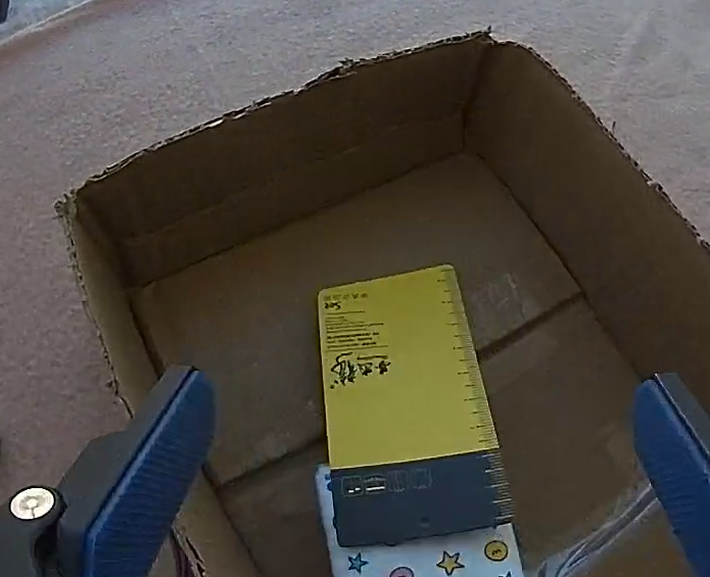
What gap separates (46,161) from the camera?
0.251 metres

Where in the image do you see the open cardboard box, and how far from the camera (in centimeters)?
[667, 221], 18.7 centimeters

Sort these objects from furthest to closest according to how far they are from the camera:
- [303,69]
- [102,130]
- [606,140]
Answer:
[303,69], [102,130], [606,140]

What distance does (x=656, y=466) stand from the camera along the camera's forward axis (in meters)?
0.097

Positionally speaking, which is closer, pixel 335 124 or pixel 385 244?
pixel 335 124

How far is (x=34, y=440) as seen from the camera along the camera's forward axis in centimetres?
20.3

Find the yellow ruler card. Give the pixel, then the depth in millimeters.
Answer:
(407,399), 193 millimeters

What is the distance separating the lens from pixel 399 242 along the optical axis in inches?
9.47

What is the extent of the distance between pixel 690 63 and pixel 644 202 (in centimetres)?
17.7

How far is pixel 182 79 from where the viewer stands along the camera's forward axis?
10.82 inches

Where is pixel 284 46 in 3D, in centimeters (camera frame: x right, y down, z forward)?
(-3.6, -11.6, 28.8)

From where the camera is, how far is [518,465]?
0.208m

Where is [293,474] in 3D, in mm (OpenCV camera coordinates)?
(-21, 62, 202)

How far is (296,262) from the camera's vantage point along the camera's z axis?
0.770ft

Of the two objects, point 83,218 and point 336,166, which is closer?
point 83,218

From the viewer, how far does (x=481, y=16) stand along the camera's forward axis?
1.007 ft

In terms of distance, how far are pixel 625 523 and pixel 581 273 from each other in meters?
0.097

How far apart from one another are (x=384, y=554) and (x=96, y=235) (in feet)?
0.427

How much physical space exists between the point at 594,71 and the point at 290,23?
160 mm
